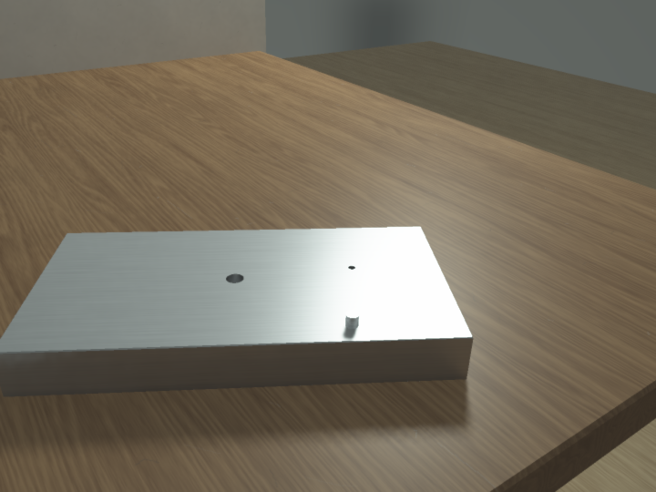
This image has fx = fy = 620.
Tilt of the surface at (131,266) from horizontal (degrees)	0
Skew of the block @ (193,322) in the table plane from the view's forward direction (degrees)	85
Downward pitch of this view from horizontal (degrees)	28
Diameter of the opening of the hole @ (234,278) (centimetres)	0.9
